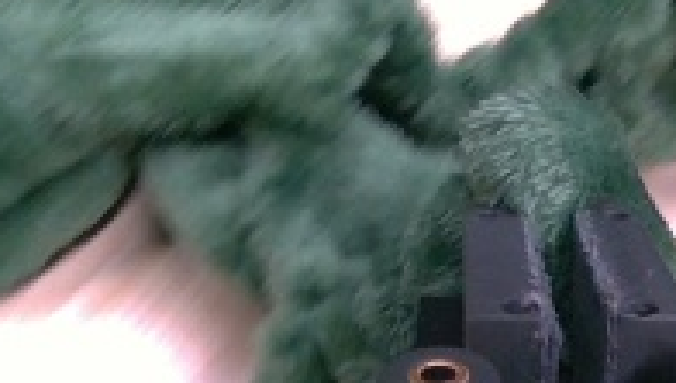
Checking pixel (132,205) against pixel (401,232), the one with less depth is pixel (401,232).
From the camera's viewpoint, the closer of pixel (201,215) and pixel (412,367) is pixel (412,367).
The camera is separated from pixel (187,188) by 0.173 meters.
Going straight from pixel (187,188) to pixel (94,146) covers 0.021 meters.
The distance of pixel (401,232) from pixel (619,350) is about 0.089 meters.
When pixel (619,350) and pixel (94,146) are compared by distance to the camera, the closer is pixel (619,350).
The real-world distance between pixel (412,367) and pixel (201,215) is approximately 0.107 meters.
